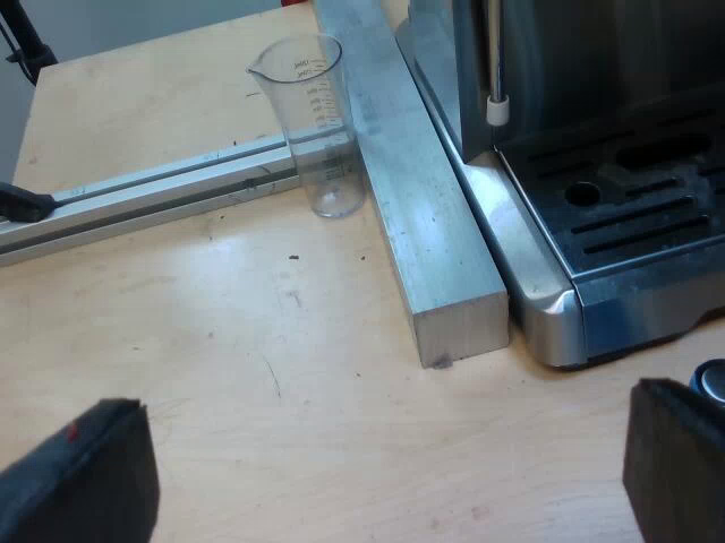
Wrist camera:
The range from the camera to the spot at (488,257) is 37 cm.
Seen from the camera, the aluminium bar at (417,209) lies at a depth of 40 cm.
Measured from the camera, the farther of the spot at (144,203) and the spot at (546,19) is the spot at (144,203).
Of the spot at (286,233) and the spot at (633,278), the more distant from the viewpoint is the spot at (286,233).
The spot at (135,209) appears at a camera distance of 51 cm.
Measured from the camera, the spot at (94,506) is 10 cm away.
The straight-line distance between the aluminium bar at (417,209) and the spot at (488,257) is 6 cm.
